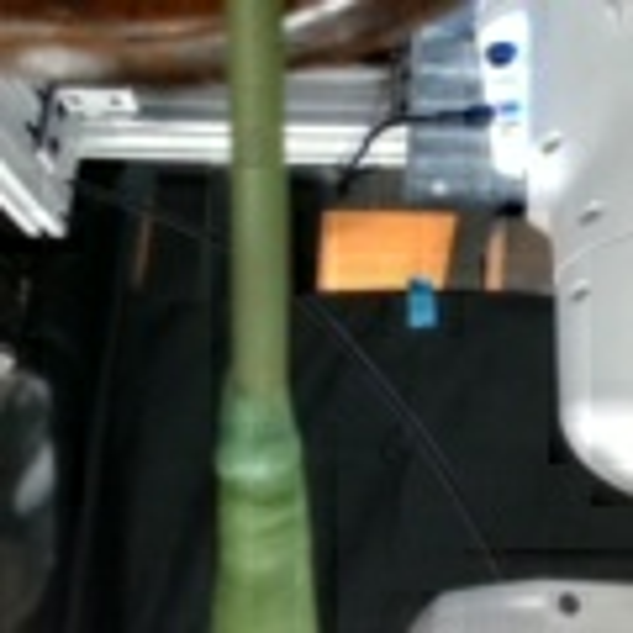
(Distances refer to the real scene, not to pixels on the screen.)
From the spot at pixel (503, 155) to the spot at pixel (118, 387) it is 77 cm.
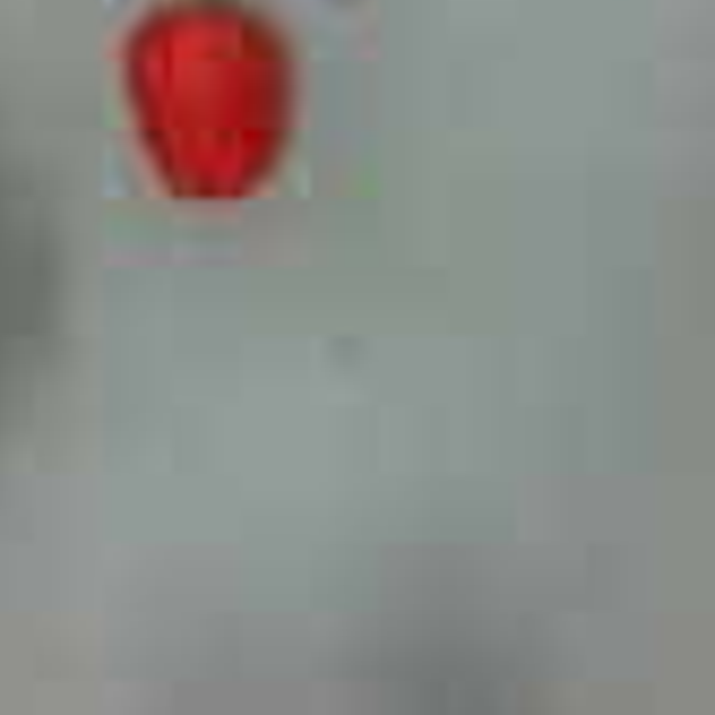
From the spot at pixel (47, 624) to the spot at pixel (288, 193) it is 15 cm.
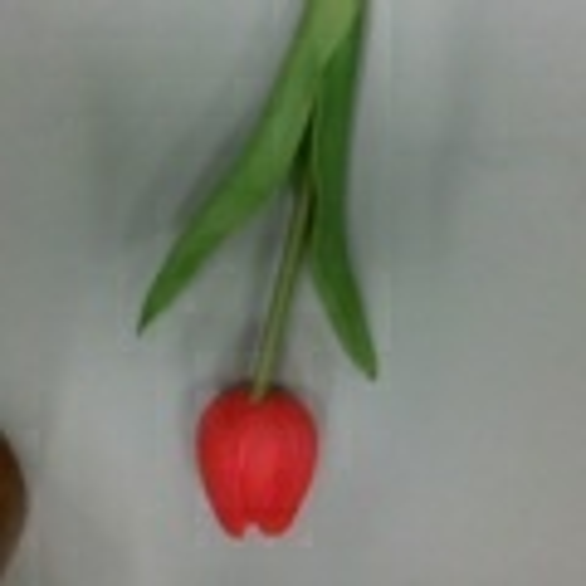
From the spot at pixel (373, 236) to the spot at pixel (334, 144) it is 3 cm.
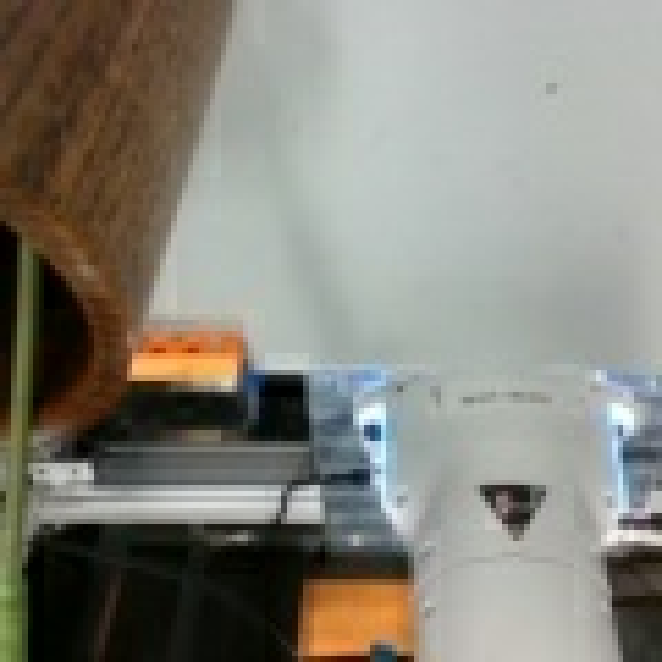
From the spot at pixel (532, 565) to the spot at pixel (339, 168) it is 24 cm.
